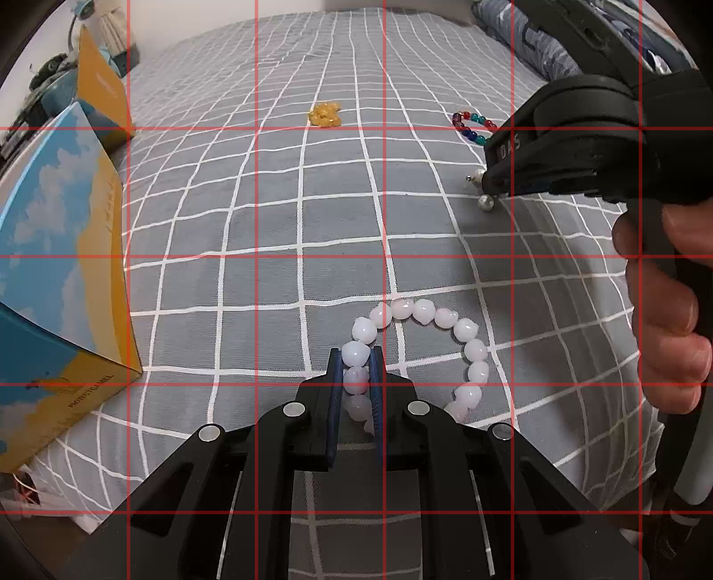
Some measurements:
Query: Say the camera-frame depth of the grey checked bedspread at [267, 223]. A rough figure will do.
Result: I'd estimate 17 centimetres.
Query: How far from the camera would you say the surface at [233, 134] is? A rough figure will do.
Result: That's 23 centimetres.
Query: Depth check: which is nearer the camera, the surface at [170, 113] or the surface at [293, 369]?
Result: The surface at [293, 369] is closer to the camera.
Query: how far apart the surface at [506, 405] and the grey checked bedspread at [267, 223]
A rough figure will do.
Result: Around 17 centimetres, point to point.
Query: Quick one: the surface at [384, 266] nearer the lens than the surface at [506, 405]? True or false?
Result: false
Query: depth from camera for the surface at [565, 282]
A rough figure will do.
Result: It's about 15 centimetres away.
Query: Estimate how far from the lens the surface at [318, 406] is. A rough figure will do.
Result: The surface at [318, 406] sits about 8 centimetres away.
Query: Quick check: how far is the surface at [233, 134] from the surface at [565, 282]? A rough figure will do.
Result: Roughly 32 centimetres in a straight line.
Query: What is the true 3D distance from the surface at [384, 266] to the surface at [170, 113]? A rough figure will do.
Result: 44 centimetres
